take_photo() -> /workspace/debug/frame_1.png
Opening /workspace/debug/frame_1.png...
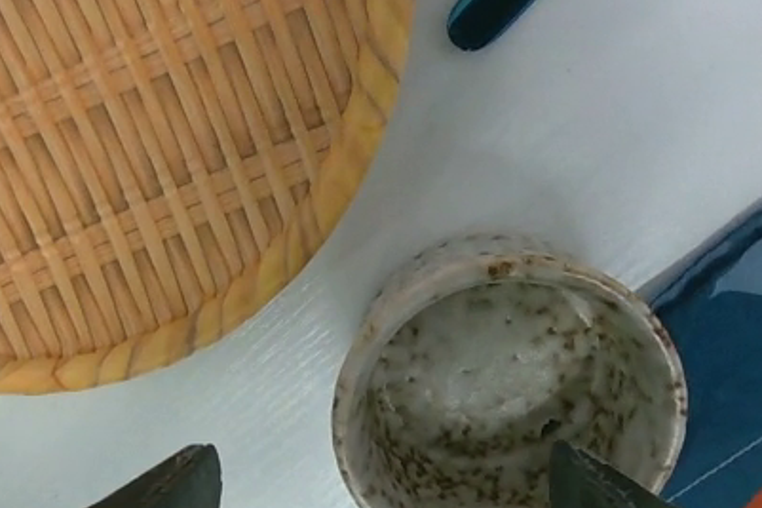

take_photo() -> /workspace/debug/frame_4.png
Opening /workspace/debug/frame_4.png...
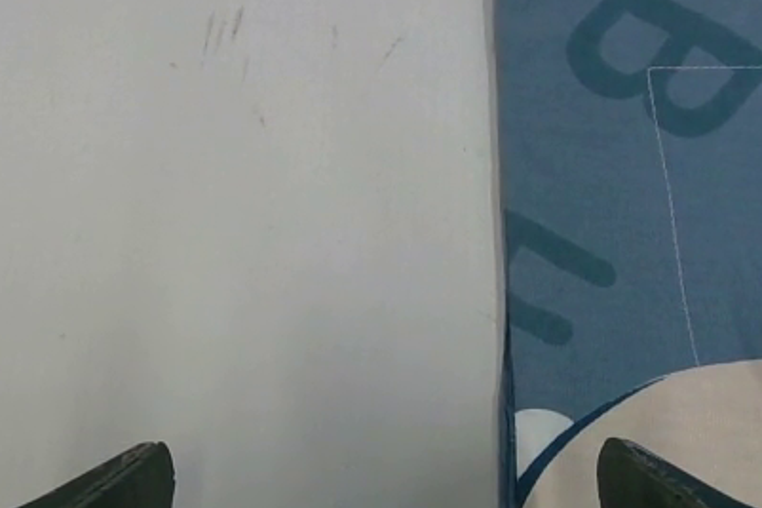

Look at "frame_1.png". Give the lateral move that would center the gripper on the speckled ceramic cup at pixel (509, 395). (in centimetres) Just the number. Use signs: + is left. -3.2
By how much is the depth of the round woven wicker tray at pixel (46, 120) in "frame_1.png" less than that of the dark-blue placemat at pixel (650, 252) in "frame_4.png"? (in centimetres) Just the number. 5.2
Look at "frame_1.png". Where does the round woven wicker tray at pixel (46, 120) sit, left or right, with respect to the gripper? left
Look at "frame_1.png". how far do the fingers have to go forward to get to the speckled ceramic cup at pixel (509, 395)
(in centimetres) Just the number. 3.4
